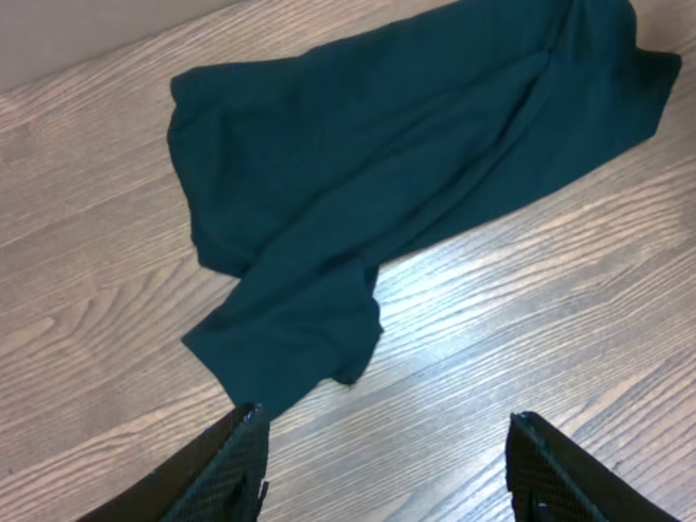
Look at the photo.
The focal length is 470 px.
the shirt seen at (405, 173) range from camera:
468 mm.
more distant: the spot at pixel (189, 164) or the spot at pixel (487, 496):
The spot at pixel (189, 164).
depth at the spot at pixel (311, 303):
441 mm.
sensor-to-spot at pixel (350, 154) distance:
482 mm.
